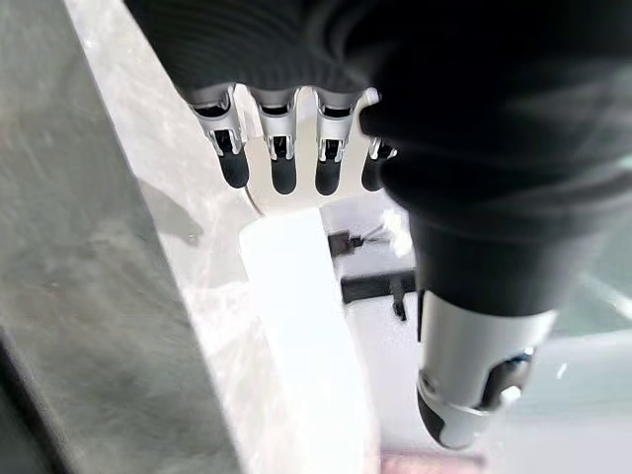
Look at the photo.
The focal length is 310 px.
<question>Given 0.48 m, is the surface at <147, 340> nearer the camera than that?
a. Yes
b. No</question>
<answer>a</answer>
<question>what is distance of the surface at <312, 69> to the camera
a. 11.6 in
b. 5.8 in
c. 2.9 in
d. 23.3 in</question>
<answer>c</answer>
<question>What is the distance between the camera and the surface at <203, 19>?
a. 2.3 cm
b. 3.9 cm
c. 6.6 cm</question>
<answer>c</answer>
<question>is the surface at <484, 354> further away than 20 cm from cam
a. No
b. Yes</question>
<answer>a</answer>
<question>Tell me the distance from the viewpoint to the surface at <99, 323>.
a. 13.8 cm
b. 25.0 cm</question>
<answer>b</answer>
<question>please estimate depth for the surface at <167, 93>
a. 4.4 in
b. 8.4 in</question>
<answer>b</answer>
